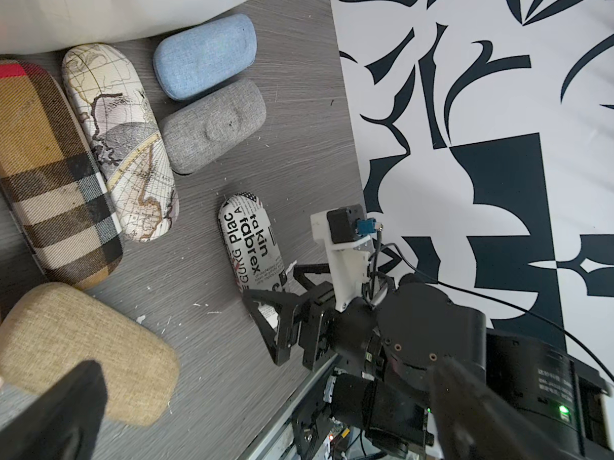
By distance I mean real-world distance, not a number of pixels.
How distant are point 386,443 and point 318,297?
0.242 metres

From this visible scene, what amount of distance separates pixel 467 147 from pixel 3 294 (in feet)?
2.371

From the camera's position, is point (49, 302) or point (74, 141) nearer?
point (49, 302)

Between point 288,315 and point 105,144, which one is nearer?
point 105,144

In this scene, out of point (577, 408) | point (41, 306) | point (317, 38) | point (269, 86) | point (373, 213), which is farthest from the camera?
point (373, 213)

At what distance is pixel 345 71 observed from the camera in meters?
0.759

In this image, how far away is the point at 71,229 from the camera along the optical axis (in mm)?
218

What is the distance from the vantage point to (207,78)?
0.329m

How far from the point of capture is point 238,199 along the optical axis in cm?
38.4

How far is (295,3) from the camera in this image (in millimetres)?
545

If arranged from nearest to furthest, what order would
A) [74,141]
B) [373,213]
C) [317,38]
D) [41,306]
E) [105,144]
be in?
[41,306] → [74,141] → [105,144] → [317,38] → [373,213]

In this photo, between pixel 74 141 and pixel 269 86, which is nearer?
pixel 74 141

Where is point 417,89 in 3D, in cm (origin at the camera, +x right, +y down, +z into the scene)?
(21.8, -26.9, 69.7)

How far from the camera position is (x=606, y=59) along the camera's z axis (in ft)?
1.831

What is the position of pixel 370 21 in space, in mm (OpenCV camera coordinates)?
(131, -415, 702)

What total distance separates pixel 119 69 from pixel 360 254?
10.51 inches

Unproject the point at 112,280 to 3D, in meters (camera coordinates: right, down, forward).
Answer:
(-0.170, 0.041, 0.282)

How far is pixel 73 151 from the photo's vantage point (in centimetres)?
21.7

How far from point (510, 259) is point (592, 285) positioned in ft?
0.377

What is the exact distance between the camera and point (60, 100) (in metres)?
0.208

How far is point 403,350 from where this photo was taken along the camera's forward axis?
0.248 metres

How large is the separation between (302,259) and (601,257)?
1.631ft

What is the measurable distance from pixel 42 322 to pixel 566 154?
743 millimetres
